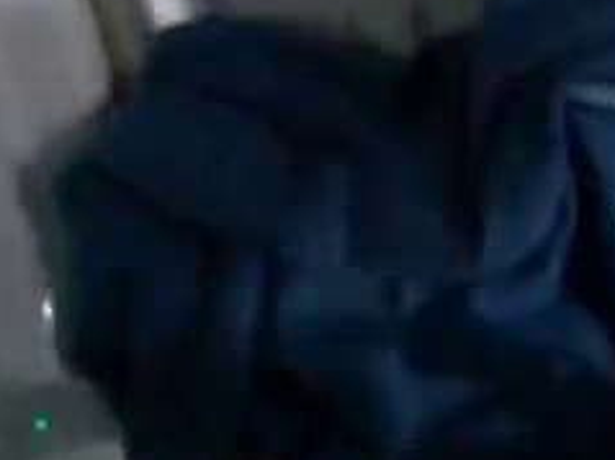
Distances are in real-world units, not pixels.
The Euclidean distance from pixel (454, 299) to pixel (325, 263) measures 2.6 cm.
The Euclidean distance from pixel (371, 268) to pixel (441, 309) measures 1.6 cm.
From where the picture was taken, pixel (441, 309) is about 16.7 cm away.
